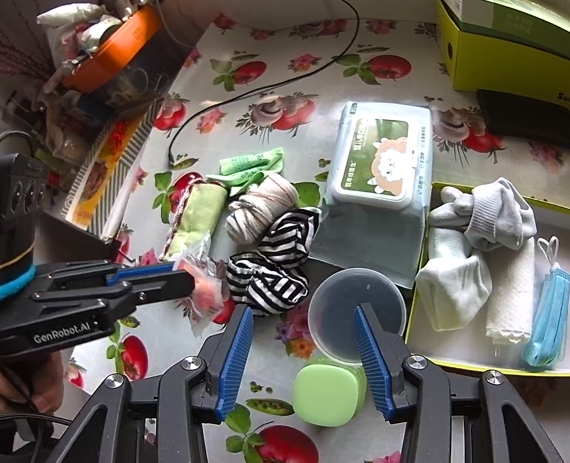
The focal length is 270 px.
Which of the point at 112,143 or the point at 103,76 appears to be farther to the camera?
the point at 112,143

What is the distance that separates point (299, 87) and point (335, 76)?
5.8cm

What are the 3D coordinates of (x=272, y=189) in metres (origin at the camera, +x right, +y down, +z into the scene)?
(-0.013, -0.042, 0.268)

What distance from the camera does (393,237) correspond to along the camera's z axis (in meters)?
0.199

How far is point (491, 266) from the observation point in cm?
17.9

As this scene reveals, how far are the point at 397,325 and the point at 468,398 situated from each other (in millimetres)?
109

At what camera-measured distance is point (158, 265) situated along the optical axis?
18.3cm

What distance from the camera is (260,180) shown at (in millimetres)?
283

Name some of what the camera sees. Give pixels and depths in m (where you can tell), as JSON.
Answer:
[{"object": "black cable", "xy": [266, 87]}, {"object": "yellow-green box", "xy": [519, 69]}, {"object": "green soap case", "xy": [330, 395], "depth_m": 0.162}, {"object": "green cloth", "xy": [251, 165], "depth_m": 0.318}, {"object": "white cloth", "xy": [512, 290], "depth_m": 0.159}, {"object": "clear round container", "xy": [336, 308]}]

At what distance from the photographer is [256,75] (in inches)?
16.63

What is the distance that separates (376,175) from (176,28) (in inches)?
23.86

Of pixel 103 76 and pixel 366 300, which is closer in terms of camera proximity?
pixel 366 300

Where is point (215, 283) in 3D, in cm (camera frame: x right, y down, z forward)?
(-5.0, 3.7, 18.6)

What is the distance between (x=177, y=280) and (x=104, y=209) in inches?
15.85

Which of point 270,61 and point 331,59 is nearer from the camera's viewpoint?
point 331,59

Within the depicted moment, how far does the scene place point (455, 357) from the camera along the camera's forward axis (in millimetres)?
181

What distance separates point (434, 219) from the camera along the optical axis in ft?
0.622

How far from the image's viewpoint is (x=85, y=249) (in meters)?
0.456
